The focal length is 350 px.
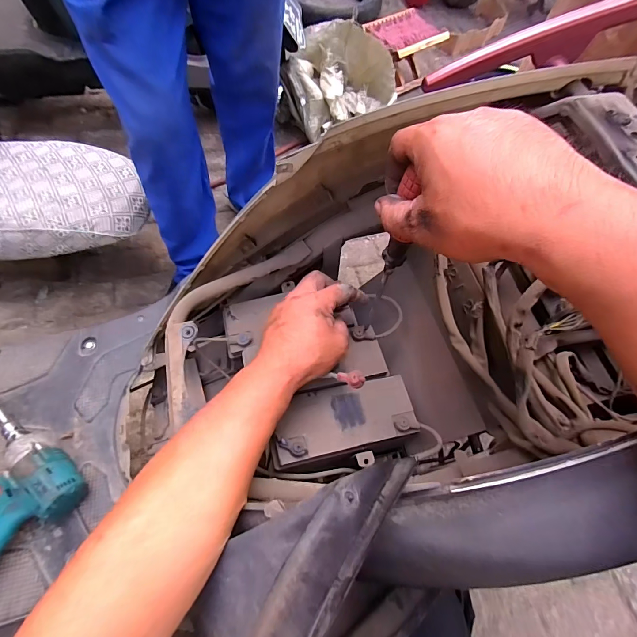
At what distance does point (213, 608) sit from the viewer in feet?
0.959

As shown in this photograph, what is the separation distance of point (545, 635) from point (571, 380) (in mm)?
807

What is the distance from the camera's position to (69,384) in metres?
0.559

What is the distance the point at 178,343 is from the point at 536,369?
1.175 ft

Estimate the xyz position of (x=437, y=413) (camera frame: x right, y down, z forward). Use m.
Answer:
(0.153, 0.122, 0.454)

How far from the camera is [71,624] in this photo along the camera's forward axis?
0.211 meters

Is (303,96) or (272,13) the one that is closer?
(272,13)

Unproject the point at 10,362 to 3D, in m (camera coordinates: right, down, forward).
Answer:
(-0.504, 0.071, 0.578)

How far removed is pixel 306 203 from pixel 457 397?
323 mm

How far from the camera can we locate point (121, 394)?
54.9 cm

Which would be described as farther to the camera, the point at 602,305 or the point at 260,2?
the point at 260,2

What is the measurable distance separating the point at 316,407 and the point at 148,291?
2.668 feet

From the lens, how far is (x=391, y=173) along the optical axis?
277mm

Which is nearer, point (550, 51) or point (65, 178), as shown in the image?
point (550, 51)

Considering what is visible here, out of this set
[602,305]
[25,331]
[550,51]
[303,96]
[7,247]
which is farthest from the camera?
[303,96]

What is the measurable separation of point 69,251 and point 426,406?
0.838 metres

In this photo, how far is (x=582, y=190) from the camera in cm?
16.4

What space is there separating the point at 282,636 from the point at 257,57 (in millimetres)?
858

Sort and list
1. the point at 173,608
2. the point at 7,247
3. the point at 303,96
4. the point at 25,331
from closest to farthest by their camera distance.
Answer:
the point at 173,608
the point at 7,247
the point at 25,331
the point at 303,96

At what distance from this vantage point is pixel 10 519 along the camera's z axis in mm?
441

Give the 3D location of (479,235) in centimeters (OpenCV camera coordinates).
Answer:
(8.7, -4.5, 19.1)

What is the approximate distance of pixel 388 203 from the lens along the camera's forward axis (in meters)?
0.259

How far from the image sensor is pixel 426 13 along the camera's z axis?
1994mm
